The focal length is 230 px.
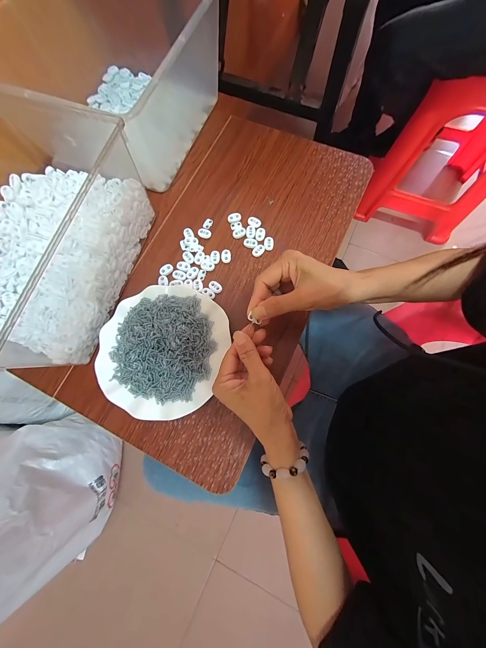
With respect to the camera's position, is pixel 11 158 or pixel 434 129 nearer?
pixel 11 158

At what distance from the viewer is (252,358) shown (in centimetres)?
25.3

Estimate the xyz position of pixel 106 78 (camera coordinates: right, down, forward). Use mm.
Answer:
(-280, -503, 481)

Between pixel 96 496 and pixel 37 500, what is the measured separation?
0.128 metres

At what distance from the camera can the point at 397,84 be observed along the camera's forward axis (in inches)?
22.50

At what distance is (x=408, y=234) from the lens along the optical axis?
3.093ft

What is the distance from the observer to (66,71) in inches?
17.61

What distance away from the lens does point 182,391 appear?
1.043 ft

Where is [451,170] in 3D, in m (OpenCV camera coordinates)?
(0.887, -0.654, 0.997)

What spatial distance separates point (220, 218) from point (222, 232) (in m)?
0.029

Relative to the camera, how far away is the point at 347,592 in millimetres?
226

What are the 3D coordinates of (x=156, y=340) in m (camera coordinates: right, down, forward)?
(-0.123, 0.023, 0.331)

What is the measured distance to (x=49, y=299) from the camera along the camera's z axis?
13.65 inches

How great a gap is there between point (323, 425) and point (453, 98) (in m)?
0.847

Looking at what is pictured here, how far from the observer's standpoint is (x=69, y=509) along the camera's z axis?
544mm

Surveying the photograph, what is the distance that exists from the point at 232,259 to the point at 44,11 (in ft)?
1.703

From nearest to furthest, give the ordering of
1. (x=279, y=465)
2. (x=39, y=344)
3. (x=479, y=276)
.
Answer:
(x=279, y=465)
(x=479, y=276)
(x=39, y=344)

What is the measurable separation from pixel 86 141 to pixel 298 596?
592mm

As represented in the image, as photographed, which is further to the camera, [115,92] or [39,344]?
[115,92]

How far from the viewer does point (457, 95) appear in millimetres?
574

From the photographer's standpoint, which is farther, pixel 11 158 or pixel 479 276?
pixel 11 158

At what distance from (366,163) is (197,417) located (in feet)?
1.671

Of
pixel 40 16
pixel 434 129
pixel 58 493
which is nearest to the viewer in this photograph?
pixel 40 16
